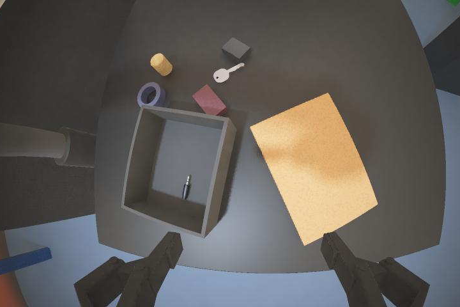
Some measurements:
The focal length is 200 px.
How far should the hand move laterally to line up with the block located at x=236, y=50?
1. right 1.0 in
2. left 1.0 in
2.
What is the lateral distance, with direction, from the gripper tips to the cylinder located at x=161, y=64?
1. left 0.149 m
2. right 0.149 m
1.
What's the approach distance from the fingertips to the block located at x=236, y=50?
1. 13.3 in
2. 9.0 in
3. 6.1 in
2.
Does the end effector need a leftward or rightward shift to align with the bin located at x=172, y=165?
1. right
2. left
2.
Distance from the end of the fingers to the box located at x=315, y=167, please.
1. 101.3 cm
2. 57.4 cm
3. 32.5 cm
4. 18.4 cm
4.
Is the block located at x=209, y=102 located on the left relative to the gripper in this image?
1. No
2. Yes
2.
